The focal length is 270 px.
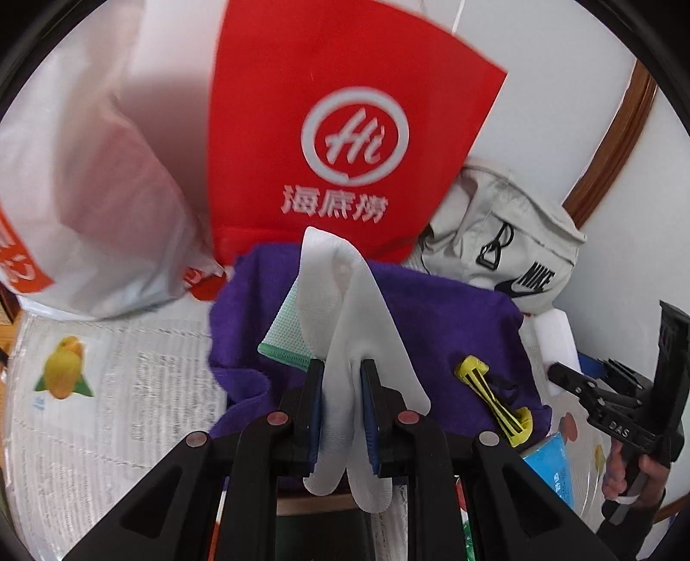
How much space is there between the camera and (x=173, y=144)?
216 millimetres

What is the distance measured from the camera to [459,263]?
12.01 inches

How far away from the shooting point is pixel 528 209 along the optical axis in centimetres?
25.7

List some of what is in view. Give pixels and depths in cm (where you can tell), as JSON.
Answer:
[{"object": "green hem", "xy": [285, 356], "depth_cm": 14.0}, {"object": "table cover", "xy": [130, 389], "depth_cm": 16.0}, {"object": "white glove", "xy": [345, 302], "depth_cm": 11.3}, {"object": "purple cloth", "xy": [431, 328], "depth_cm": 29.1}, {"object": "red paper bag", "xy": [345, 130], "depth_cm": 16.8}, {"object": "white plastic bag", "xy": [99, 181]}]

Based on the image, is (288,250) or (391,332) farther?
(288,250)

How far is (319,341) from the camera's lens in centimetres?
11.2

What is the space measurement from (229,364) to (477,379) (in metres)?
0.205

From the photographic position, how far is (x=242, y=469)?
53 mm

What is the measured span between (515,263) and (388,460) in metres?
0.326

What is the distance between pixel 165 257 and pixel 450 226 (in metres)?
0.308

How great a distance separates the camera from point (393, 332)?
0.124 metres

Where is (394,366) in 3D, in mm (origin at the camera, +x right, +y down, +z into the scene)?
(26, 32, 124)

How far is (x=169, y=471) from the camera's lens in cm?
4.9

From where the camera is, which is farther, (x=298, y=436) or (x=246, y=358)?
(x=246, y=358)

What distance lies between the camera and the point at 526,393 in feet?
0.809

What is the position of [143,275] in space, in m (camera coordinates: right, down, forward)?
(-0.162, -0.020, 0.172)

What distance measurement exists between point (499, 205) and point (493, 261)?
0.236 feet

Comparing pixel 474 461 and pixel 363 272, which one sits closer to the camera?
pixel 474 461
